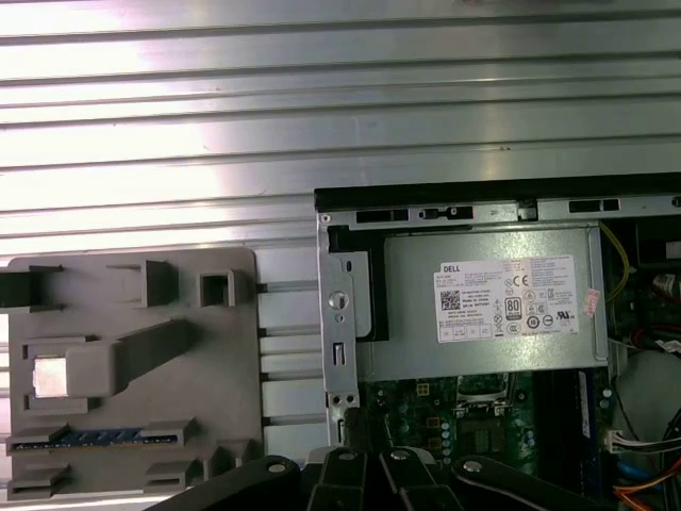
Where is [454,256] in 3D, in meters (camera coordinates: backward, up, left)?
(-0.226, 0.003, -0.062)

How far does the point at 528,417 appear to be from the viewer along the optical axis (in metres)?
0.365

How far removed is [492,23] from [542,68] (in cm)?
6.3

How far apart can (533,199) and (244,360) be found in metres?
0.271

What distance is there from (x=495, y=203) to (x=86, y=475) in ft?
1.319

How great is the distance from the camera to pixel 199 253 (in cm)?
37.8

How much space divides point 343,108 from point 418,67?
3.18 inches

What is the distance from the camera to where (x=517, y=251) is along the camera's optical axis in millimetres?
227

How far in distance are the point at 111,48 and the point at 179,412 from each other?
1.114 ft

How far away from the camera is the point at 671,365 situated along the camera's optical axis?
0.377 m

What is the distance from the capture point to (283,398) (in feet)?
1.245

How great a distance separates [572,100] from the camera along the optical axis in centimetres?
39.4

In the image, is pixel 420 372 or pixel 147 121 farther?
pixel 147 121

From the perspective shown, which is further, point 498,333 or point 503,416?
point 503,416

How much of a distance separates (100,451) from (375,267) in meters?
0.321

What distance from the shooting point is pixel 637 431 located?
1.230 ft

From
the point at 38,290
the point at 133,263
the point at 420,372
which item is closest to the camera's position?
the point at 420,372

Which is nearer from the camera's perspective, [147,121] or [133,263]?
[133,263]

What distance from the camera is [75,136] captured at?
1.263 ft

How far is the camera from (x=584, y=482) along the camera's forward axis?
1.159 feet

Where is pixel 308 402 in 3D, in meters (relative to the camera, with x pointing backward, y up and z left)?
(-0.380, -0.128, 0.028)

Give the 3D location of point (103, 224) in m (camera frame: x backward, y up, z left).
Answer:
(-0.383, 0.034, 0.215)

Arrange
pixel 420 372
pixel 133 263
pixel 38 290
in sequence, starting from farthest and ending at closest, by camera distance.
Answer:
pixel 38 290
pixel 133 263
pixel 420 372
